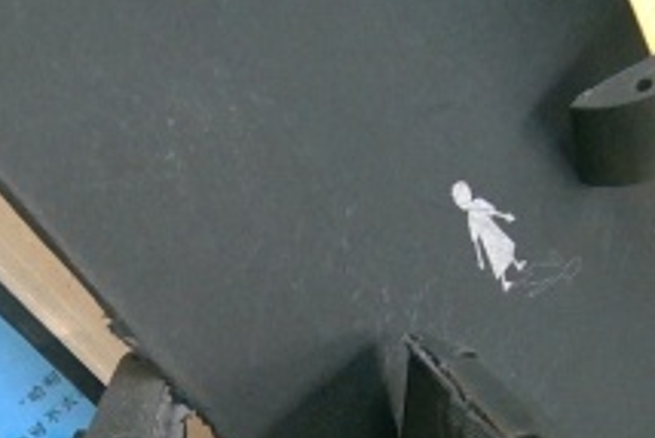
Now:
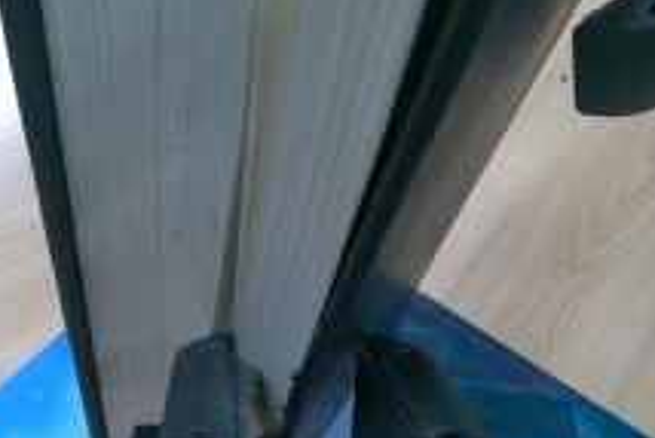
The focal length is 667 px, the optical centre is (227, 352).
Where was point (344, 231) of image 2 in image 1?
moved
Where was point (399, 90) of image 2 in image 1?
moved
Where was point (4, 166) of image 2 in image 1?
out of view
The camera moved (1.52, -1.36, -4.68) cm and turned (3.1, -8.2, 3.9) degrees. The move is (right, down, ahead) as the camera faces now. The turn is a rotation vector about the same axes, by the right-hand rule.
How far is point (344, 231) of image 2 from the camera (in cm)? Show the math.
In image 1: it moved, so can't triangulate
Depth ~ 8.0 cm
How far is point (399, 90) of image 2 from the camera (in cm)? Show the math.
In image 1: it moved, so can't triangulate
Depth ~ 6.5 cm
